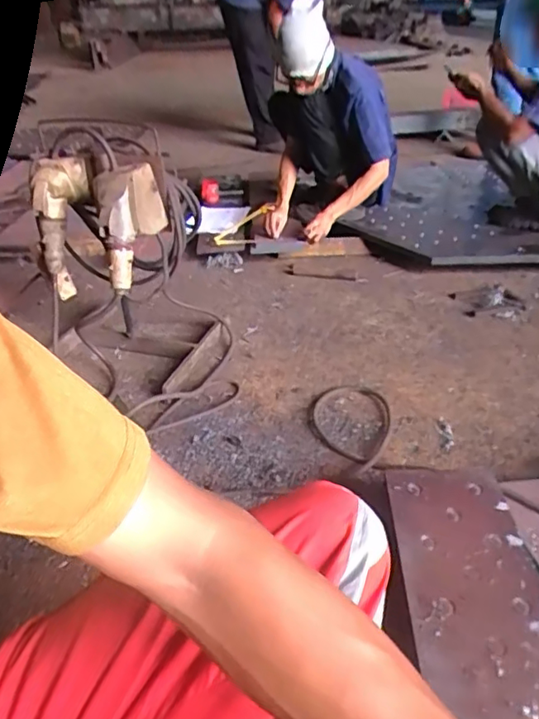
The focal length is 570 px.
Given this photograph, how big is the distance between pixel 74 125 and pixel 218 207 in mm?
1184

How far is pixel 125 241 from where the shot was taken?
1.250 metres

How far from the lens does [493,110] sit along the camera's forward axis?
1.870 metres

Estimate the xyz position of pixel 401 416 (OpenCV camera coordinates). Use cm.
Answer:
(30.2, 13.1, 130.4)

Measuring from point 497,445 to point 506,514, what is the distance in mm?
371

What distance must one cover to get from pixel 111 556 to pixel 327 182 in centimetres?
209.7

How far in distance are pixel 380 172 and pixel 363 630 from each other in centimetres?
187.9

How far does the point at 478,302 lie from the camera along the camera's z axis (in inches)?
68.70

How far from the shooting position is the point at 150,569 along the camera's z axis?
1.031 ft

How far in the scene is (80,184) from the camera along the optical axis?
132.9 centimetres

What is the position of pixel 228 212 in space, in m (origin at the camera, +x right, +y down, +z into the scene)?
(-0.166, -0.596, 2.316)

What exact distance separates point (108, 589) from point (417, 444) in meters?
0.883

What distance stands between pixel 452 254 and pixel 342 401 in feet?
2.784

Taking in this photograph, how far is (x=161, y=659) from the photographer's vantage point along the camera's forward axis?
0.452 meters

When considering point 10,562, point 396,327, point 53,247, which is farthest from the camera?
point 396,327

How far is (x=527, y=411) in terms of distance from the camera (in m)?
1.291

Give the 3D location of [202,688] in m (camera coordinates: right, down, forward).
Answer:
(-0.052, 0.256, 0.445)

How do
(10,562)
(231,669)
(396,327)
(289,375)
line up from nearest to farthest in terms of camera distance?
(231,669)
(10,562)
(289,375)
(396,327)

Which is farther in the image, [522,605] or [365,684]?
[522,605]

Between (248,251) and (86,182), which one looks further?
(248,251)

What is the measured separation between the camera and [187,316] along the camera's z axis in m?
1.726

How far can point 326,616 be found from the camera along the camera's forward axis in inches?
12.29

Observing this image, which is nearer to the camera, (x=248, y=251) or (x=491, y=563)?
(x=491, y=563)
